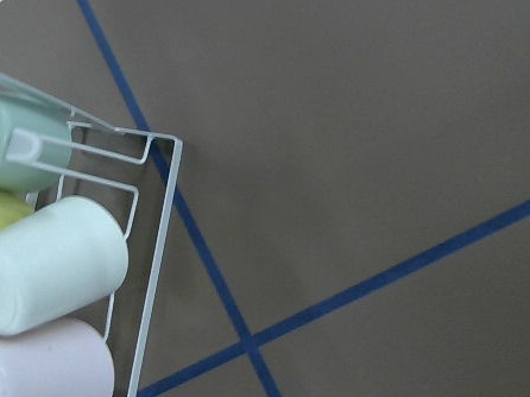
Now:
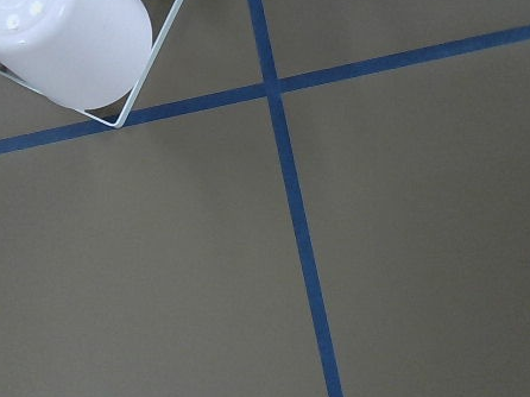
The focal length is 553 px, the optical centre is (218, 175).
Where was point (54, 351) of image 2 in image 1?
out of view
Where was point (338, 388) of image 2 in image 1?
out of view
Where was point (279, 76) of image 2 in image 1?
[252, 332]
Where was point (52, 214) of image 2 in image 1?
out of view
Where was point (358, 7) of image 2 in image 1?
[303, 254]
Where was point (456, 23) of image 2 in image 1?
[396, 245]
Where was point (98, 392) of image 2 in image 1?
out of view
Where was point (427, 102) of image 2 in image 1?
[392, 327]
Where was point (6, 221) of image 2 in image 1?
out of view
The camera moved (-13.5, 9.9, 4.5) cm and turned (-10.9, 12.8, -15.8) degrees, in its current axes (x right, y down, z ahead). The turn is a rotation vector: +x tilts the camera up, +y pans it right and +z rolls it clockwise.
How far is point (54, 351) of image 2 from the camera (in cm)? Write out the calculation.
Match in image 1: out of view, so can't triangulate
Depth by eye ≈ 39.8 cm
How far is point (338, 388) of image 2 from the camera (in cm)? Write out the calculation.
Match in image 1: out of view, so can't triangulate
Depth by eye ≈ 38.6 cm
